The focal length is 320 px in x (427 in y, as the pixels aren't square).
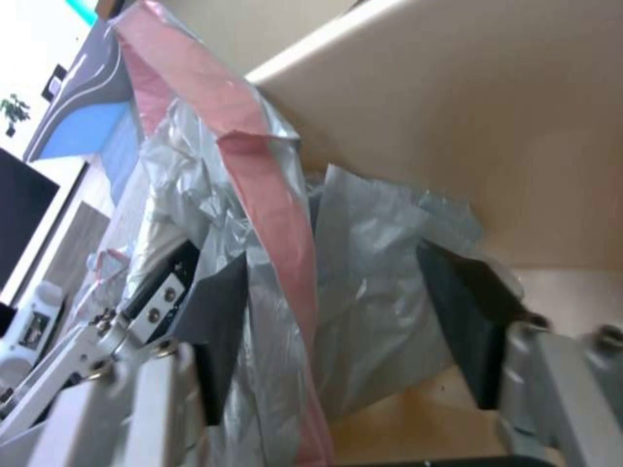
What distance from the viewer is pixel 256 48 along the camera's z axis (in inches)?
14.67

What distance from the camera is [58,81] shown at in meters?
4.619

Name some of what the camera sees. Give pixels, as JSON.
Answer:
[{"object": "garbage bag", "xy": [363, 292]}]

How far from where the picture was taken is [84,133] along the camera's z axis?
16.306 ft

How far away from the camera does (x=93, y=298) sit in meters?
0.836

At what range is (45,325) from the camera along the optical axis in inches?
80.79

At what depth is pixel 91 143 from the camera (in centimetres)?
505.0

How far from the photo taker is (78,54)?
4.601m

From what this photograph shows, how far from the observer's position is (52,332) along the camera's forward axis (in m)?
2.058
